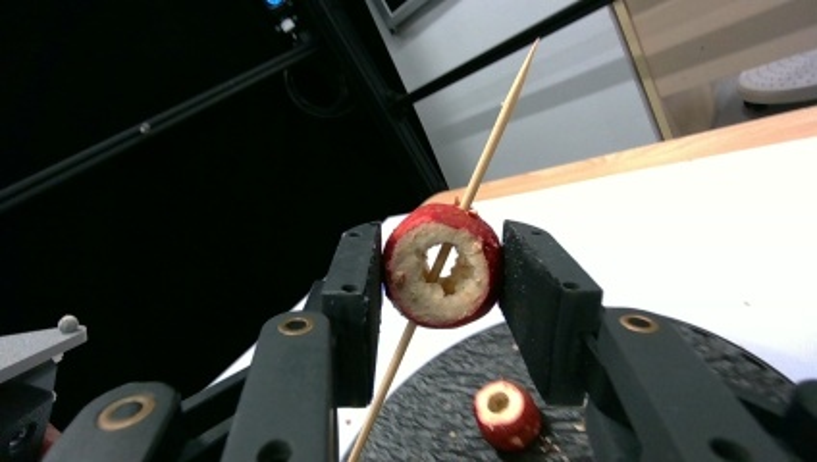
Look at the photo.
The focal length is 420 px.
Can you estimate how wide the red cored fruit at pixel (446, 303) actually is in inches? Looks like 1.0 inches.
Could you estimate how far the red cored fruit at pixel (446, 303) is from the camera in inches? Estimated at 3.5 inches.
